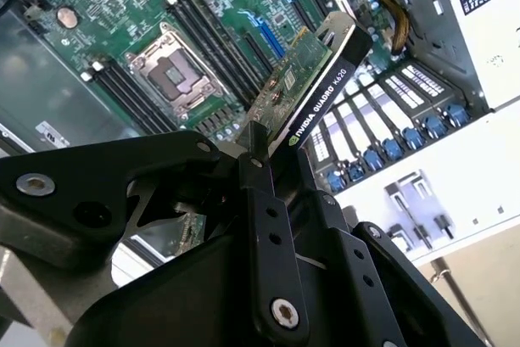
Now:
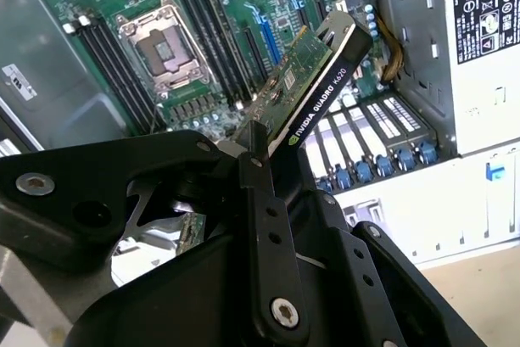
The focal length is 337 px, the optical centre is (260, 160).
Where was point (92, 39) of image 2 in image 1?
[109, 81]
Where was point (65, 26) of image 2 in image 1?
[83, 75]
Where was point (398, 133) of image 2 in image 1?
[421, 101]
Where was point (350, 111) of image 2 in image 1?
[369, 90]
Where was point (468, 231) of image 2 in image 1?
out of view
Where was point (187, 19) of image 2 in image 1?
[189, 40]
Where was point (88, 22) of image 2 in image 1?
[101, 66]
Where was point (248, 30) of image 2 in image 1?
[248, 35]
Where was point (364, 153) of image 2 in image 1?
[389, 129]
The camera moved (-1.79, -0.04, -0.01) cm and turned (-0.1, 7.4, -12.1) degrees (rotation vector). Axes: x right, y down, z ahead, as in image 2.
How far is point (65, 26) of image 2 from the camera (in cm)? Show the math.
Match in image 1: (83, 75)
Lens distortion: small
Corrected for the turn = (83, 75) rotated by (0.1, -7.4, 12.1) degrees = (48, 25)
Shift in x = 48 - 65 = -17 px
Pixels from centre = 48 - 260 = -212 px
Depth = (focal length × move right - pixels from centre × move ahead) / shift = (337 × (-1.79) - (-212) × (-0.01)) / (-17) = (-603.23 - 2.12) / (-17) = -605.35 / (-17) = 35.6 cm
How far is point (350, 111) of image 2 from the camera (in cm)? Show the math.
Match in image 1: (369, 90)
Lens distortion: small
Corrected for the turn = (369, 90) rotated by (0.1, -7.4, 12.1) degrees = (335, 111)
Shift in x = 335 - 350 = -15 px
Pixels from centre = 335 - 260 = 75 px
Depth = (focal length × move right - pixels from centre × move ahead) / shift = (337 × (-1.79) - 75 × (-0.01)) / (-15) = (-603.23 - (-0.75)) / (-15) = -602.48 / (-15) = 40.2 cm
